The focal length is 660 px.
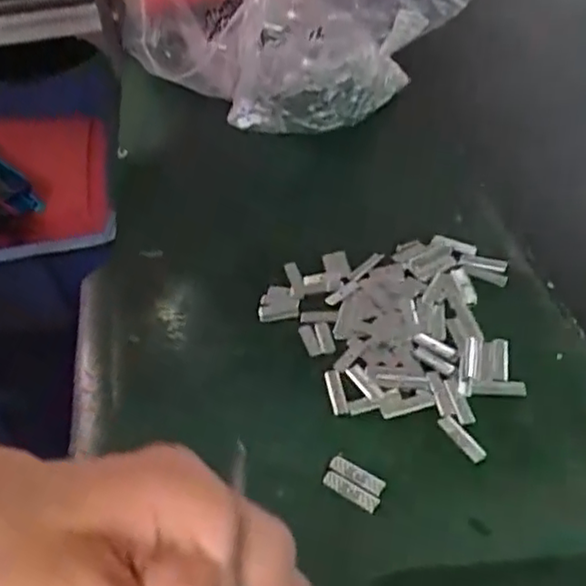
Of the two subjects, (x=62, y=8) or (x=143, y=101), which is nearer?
(x=143, y=101)

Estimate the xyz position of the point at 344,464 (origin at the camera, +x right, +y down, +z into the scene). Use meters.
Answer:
(0.027, 0.089, 0.346)

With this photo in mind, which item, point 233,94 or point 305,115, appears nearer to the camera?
point 305,115

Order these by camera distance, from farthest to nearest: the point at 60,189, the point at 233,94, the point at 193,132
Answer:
the point at 60,189, the point at 193,132, the point at 233,94

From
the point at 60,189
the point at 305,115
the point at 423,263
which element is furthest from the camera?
the point at 60,189

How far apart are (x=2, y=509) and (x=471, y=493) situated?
0.214 m

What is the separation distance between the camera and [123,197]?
0.521 metres

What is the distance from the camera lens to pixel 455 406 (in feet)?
1.192

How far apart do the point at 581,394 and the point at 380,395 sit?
113 millimetres

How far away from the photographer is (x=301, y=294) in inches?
17.04

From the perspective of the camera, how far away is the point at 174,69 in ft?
1.780

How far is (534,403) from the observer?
36.5cm

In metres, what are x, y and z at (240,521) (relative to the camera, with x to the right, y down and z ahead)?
(-0.016, 0.068, 0.198)

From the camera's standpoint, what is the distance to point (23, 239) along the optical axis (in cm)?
70.0

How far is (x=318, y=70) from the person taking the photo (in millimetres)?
484

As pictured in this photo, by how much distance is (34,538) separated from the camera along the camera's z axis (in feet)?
0.720

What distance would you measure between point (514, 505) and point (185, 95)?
18.09 inches

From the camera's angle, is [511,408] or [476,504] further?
[511,408]

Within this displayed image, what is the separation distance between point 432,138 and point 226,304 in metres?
0.217

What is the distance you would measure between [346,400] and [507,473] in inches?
3.63

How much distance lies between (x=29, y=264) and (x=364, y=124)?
1.248 feet

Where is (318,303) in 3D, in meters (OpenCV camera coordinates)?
(0.016, 0.007, 0.425)

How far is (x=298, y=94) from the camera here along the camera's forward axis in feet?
1.593
